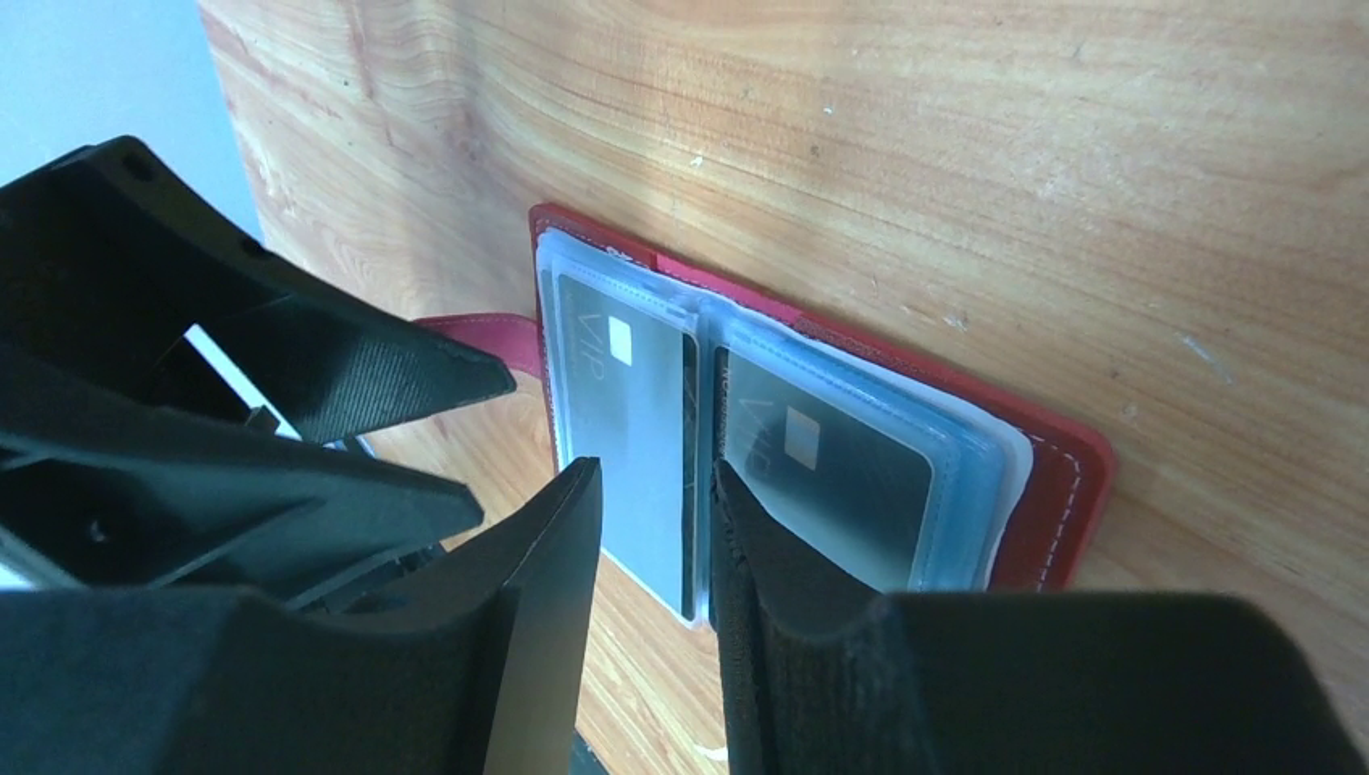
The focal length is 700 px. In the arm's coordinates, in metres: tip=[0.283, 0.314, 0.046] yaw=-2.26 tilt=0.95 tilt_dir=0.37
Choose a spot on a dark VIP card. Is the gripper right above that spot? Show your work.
Dark VIP card: pixel (838, 480)
Spot straight below the gripper: (711, 447)
Offset right in the picture ≈ 0.035 m
Offset up in the picture ≈ 0.008 m, ignoring height (the point only appears below the landing spot because of the viewpoint)
Picture right, in the arm's axes = (cos(yaw), sin(yaw)) = (cos(-2.26), sin(-2.26)) = (-0.636, -0.772)
Picture up, in the arm's axes = (-sin(yaw), cos(yaw)) = (0.772, -0.636)
Move = offset right × picture right + offset up × picture up = 0.035 × (-0.636, -0.772) + 0.008 × (0.772, -0.636) = (-0.016, -0.032) m
New position = tip + move = (0.283, 0.314) + (-0.016, -0.032) = (0.267, 0.282) m
Distance to move = √((-0.016)² + (-0.032)²) = 0.036 m
Lined up (within 0.02 m)? 0.036 ≥ 0.02, so no
